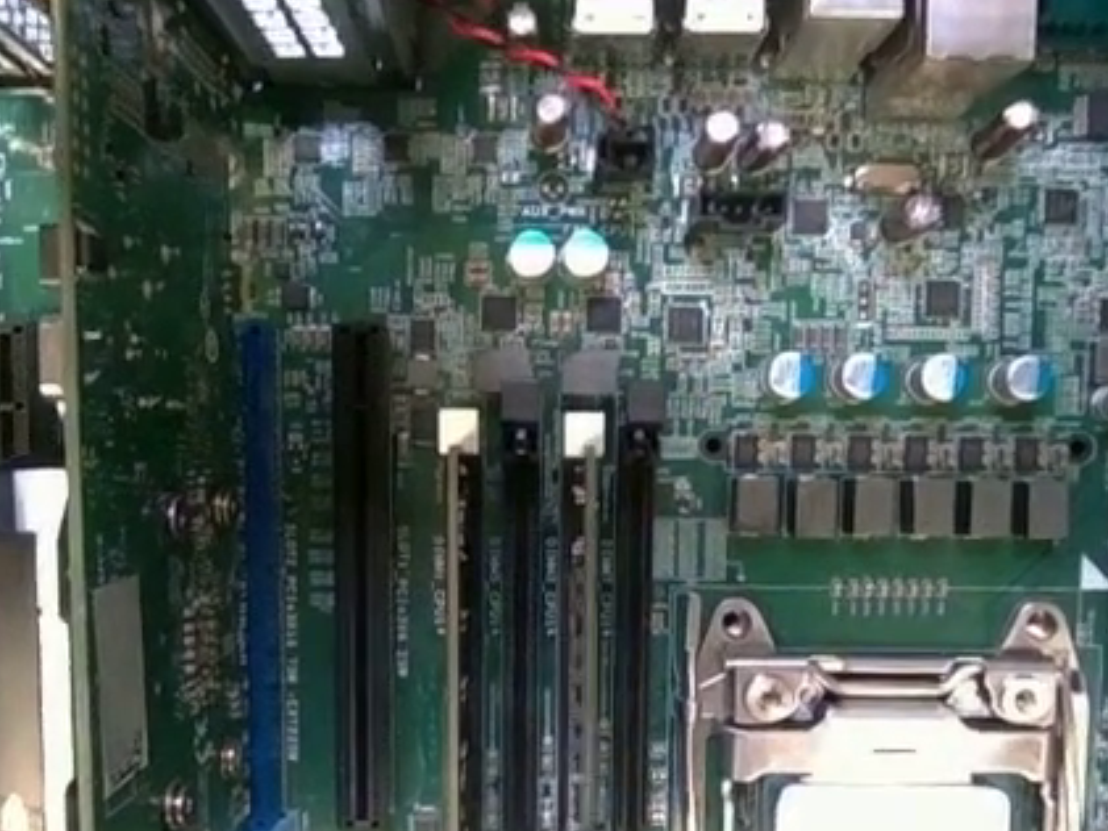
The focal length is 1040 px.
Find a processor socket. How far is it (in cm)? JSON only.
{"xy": [885, 806], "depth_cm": 18.6}
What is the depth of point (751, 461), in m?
0.186
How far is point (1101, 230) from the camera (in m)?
0.184
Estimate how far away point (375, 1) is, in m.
0.152
